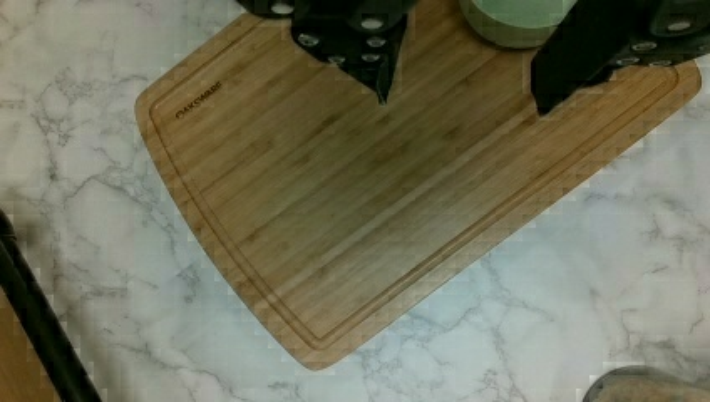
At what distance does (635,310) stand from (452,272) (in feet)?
0.480

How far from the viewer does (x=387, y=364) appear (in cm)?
42.8

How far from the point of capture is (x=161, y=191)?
1.531 ft

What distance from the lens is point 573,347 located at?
41.4 cm

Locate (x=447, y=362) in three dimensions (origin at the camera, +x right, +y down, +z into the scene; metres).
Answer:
(0.070, 0.137, 0.423)

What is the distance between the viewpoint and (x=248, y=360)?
44.1 centimetres

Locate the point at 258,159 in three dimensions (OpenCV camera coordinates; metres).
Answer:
(-0.089, -0.030, 0.442)

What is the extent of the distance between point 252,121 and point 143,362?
23.0 cm

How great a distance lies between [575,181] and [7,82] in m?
0.525

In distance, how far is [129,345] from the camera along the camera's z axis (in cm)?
45.4

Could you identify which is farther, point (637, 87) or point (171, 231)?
point (171, 231)

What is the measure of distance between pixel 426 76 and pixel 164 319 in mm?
308

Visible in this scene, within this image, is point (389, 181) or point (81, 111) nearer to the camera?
point (389, 181)

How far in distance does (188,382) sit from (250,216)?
15.2 cm

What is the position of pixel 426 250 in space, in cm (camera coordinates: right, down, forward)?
(5.2, 4.5, 42.3)

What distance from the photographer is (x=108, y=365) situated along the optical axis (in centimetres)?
45.3

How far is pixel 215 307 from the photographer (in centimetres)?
45.0

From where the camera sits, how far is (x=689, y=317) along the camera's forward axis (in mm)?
409

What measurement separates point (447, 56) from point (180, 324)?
32.5 centimetres

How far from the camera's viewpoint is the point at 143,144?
47.3 cm

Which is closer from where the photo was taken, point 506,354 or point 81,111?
point 506,354
